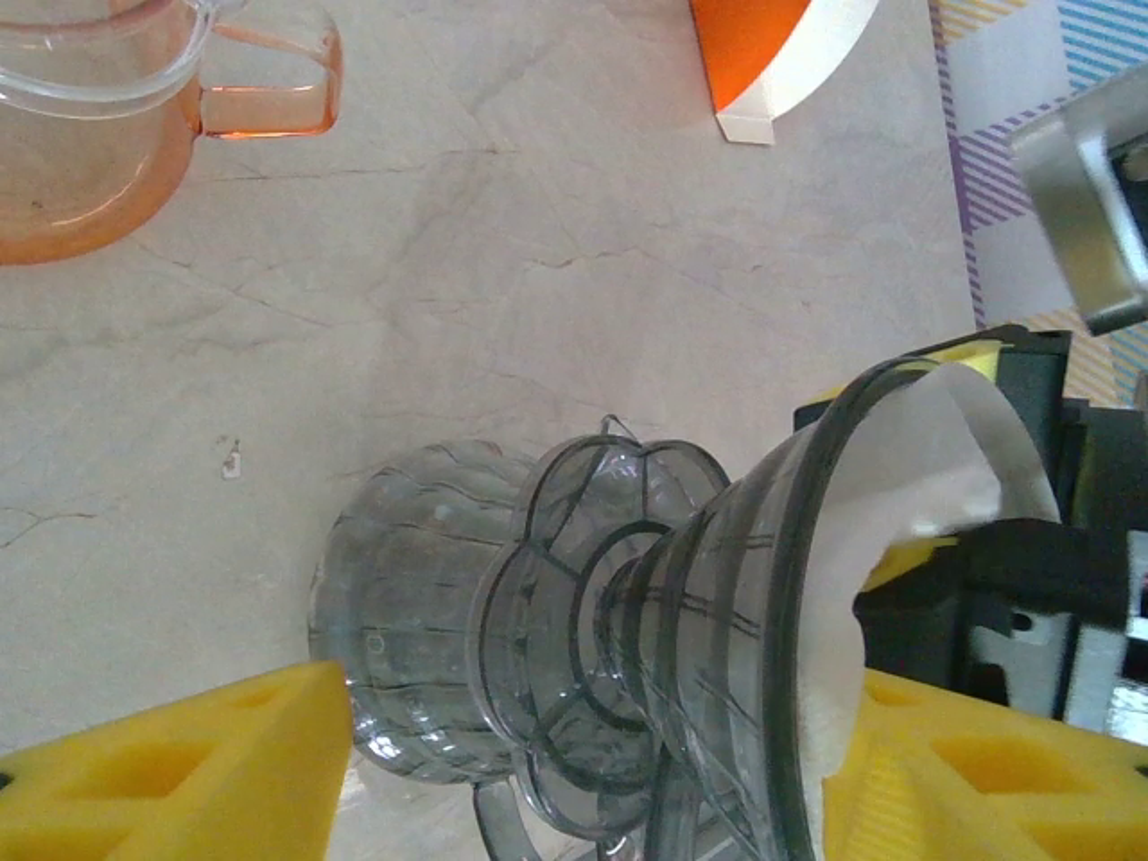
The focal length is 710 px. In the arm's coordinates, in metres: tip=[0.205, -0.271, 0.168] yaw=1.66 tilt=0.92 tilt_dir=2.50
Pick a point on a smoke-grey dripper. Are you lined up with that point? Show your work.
Smoke-grey dripper: pixel (709, 662)
Spot straight below the gripper: (226, 626)
Offset right in the image: about 0.023 m
Offset up in the image: about 0.002 m
Image right, in the arm's axes = (cos(yaw), sin(yaw)) = (cos(1.66), sin(1.66)) = (-0.089, 0.996)
Image up, in the arm's axes = (-sin(yaw), cos(yaw)) = (-0.996, -0.089)
Move = offset right * image right + offset up * image up = 0.023 * (-0.089, 0.996) + 0.002 * (-0.996, -0.089) = (-0.004, 0.023) m
Goal = tip + move = (0.205, -0.271) + (-0.004, 0.023) = (0.201, -0.248) m
Distance to move = sqrt((-0.004)^2 + 0.023^2) = 0.023 m
Lined up (within 0.02 m)? 0.023 >= 0.02, so no
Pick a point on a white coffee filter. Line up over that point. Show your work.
White coffee filter: pixel (915, 504)
Spot straight below the gripper: (226, 626)
Offset right in the image: about 0.040 m
Offset up in the image: about 0.025 m
Image right, in the arm's axes = (cos(yaw), sin(yaw)) = (cos(1.66), sin(1.66)) = (-0.089, 0.996)
Image up, in the arm's axes = (-sin(yaw), cos(yaw)) = (-0.996, -0.089)
Move = offset right * image right + offset up * image up = 0.040 * (-0.089, 0.996) + 0.025 * (-0.996, -0.089) = (-0.028, 0.038) m
Goal = tip + move = (0.205, -0.271) + (-0.028, 0.038) = (0.177, -0.233) m
Distance to move = sqrt((-0.028)^2 + 0.038^2) = 0.047 m
Already lined up (within 0.02 m)? 0.047 >= 0.02, so no
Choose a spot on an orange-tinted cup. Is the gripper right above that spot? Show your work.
Orange-tinted cup: pixel (110, 108)
Spot straight below the gripper: (226, 626)
Offset right in the image: about -0.053 m
Offset up in the image: about 0.094 m
Image right, in the arm's axes = (cos(yaw), sin(yaw)) = (cos(1.66), sin(1.66)) = (-0.089, 0.996)
Image up, in the arm's axes = (-sin(yaw), cos(yaw)) = (-0.996, -0.089)
Move = offset right * image right + offset up * image up = -0.053 * (-0.089, 0.996) + 0.094 * (-0.996, -0.089) = (-0.089, -0.061) m
Goal = tip + move = (0.205, -0.271) + (-0.089, -0.061) = (0.116, -0.332) m
Distance to move = sqrt((-0.089)^2 + (-0.061)^2) = 0.108 m
Lined up (within 0.02 m)? 0.108 >= 0.02, so no
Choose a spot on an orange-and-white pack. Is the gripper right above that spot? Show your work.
Orange-and-white pack: pixel (772, 45)
Spot straight below the gripper: (226, 626)
Offset right in the image: about 0.218 m
Offset up in the image: about 0.269 m
Image right, in the arm's axes = (cos(yaw), sin(yaw)) = (cos(1.66), sin(1.66)) = (-0.089, 0.996)
Image up, in the arm's axes = (-sin(yaw), cos(yaw)) = (-0.996, -0.089)
Move = offset right * image right + offset up * image up = 0.218 * (-0.089, 0.996) + 0.269 * (-0.996, -0.089) = (-0.287, 0.193) m
Goal = tip + move = (0.205, -0.271) + (-0.287, 0.193) = (-0.082, -0.078) m
Distance to move = sqrt((-0.287)^2 + 0.193^2) = 0.346 m
Lined up (within 0.02 m)? 0.346 >= 0.02, so no
